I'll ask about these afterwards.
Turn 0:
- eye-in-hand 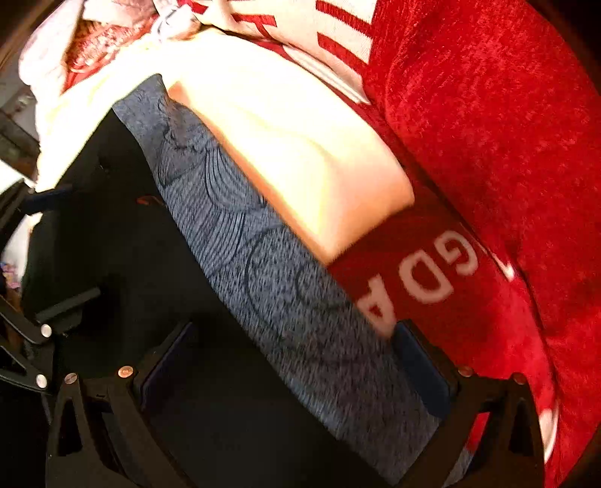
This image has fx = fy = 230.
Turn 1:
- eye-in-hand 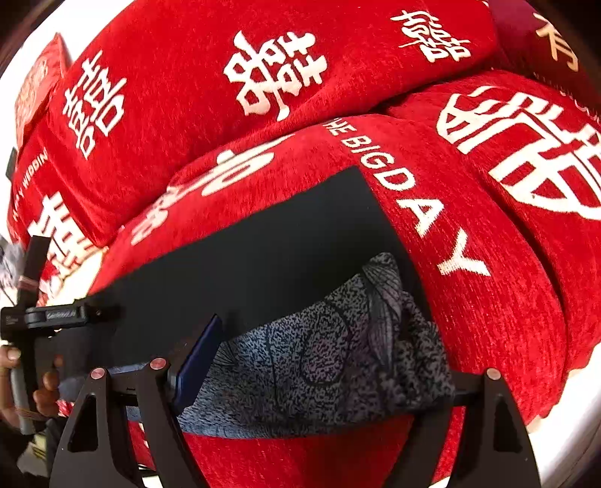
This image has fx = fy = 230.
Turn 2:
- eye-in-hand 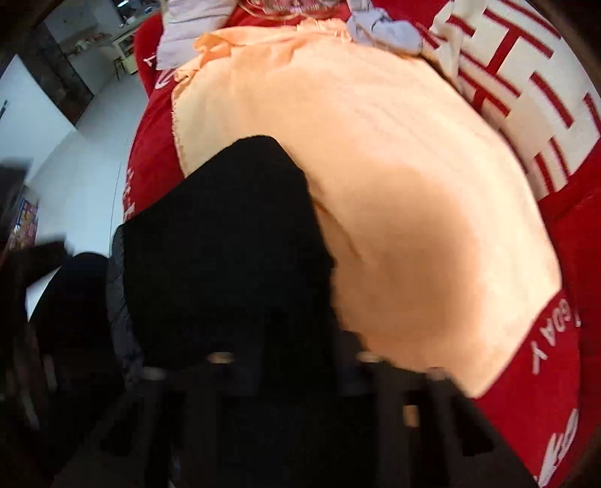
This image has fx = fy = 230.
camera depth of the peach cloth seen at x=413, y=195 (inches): 5.9
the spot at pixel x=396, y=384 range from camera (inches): 2.8
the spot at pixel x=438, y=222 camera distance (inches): 5.6
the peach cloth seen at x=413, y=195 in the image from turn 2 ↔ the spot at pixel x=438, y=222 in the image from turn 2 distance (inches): 1.1
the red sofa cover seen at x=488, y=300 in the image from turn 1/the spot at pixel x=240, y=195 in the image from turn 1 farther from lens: spot at pixel x=240, y=195 in the image from turn 1
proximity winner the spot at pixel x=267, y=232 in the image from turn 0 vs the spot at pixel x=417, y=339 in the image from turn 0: spot at pixel x=417, y=339 in the image from turn 0
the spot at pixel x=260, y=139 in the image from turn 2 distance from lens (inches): 6.3
